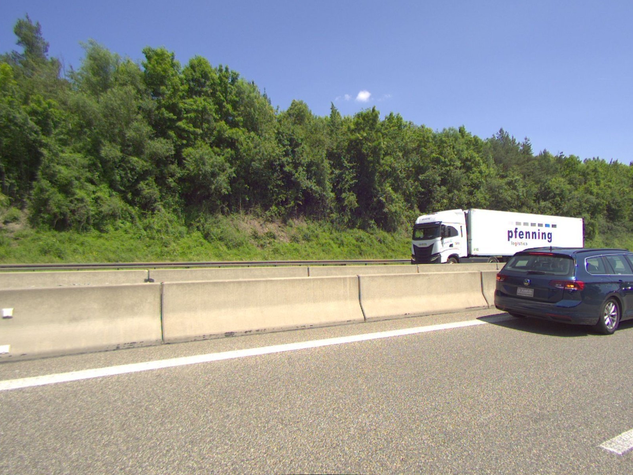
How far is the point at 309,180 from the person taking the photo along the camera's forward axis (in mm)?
40397

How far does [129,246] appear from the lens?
1114 inches

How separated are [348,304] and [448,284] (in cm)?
272

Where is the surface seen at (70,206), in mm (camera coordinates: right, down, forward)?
(-19088, -2340, 30586)

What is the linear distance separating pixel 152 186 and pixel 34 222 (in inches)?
331

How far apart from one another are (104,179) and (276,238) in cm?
1458

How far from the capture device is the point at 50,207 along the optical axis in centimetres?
2756

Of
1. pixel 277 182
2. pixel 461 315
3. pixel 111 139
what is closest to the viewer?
pixel 461 315

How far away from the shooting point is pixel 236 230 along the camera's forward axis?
110 ft

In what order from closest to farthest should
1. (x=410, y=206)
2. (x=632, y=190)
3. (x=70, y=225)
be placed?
(x=70, y=225)
(x=410, y=206)
(x=632, y=190)

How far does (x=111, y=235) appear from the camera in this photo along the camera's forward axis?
29331 millimetres

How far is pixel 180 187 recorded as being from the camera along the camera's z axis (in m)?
34.5

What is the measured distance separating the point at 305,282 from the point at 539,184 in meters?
67.2

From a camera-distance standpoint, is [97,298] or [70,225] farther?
[70,225]

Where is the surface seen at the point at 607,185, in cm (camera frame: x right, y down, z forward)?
(5487, -941, 7261)

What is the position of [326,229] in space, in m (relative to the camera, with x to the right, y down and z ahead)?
(1.08, -0.80, 40.01)

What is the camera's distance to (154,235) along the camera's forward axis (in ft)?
98.7

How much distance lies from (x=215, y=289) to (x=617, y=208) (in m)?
85.4

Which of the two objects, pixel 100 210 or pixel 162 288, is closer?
pixel 162 288

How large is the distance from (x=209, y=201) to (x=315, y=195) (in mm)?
11040

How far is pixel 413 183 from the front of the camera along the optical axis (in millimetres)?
48974

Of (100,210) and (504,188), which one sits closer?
(100,210)

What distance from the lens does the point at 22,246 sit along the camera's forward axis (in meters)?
24.6
